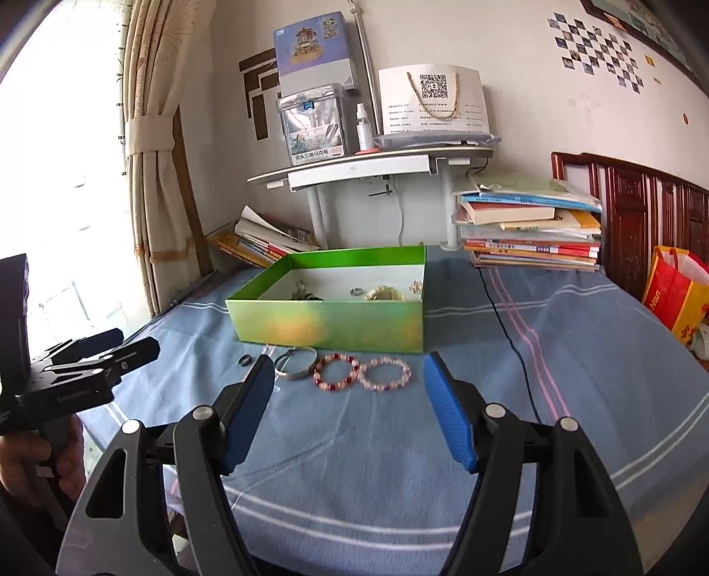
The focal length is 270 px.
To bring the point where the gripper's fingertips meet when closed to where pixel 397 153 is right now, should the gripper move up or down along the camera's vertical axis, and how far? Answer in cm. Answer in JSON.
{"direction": "up", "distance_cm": 25.4}

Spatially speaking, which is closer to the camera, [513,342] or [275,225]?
[513,342]

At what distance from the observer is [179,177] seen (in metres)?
0.553

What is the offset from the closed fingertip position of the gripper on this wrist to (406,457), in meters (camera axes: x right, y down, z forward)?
(0.046, 0.106, 0.066)

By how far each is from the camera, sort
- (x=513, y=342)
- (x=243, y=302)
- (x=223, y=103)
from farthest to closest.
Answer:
(x=223, y=103), (x=243, y=302), (x=513, y=342)

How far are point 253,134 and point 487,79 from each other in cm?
68.9

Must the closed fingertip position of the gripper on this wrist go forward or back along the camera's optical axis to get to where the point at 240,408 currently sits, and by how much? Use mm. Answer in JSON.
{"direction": "back", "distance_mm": 54}

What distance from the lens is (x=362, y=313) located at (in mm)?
313

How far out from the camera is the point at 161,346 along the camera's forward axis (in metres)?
0.413

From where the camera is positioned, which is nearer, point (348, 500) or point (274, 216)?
point (348, 500)

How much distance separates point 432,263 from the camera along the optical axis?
1.803ft

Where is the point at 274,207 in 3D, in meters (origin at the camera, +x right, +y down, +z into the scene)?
(-0.233, -0.248, 0.789)

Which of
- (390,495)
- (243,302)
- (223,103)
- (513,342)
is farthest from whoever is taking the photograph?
(223,103)

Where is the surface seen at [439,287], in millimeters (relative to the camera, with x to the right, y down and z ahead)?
(156, -1, 463)

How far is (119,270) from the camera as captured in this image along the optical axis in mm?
512

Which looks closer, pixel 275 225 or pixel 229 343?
pixel 229 343

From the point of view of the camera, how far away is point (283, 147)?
0.702m

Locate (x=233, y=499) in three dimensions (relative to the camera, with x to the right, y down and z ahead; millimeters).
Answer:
(-100, 180, 164)

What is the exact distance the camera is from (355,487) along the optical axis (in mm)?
175

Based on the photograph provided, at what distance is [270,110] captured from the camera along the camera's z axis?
2.151 feet

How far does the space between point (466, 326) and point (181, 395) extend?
0.396 meters

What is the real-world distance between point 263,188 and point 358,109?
394 mm

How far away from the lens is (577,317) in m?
0.296

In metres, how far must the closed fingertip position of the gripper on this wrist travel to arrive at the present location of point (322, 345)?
0.230

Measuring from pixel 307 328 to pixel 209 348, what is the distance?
18.1 cm

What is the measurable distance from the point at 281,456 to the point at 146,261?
537 millimetres

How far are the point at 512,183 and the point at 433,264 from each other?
0.809 feet
